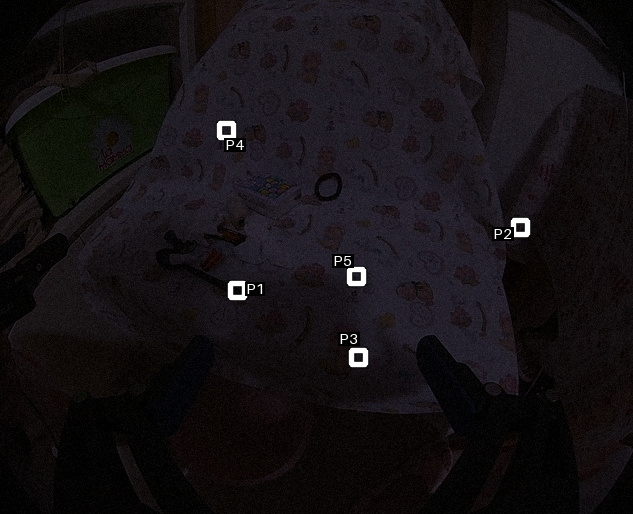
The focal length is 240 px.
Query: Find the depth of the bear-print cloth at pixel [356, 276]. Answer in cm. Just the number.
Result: 22.6
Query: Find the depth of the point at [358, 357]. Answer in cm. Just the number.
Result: 17.1
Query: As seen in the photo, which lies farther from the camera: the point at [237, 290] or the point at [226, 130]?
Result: point at [226, 130]
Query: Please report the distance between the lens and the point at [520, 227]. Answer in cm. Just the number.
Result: 29.4
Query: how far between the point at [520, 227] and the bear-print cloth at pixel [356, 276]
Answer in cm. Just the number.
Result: 31.7
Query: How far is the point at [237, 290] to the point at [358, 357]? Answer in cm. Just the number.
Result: 11.9
